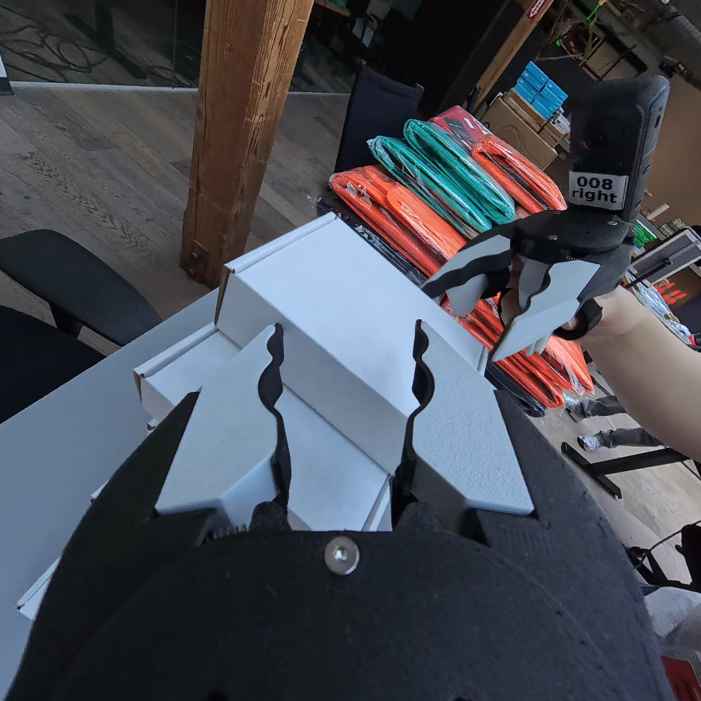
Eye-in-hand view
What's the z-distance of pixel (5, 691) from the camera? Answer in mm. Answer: The camera sees pixel (5, 691) at a depth of 233mm.
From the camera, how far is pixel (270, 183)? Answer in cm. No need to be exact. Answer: The camera sees pixel (270, 183) at a depth of 206cm.
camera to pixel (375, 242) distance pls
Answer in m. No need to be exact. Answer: The distance from the camera to pixel (375, 242) is 0.63m.
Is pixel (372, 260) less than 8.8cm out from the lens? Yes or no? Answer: No
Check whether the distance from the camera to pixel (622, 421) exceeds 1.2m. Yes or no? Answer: Yes
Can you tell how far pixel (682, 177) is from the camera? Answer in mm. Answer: The distance between the lens and pixel (682, 177) is 4893mm.
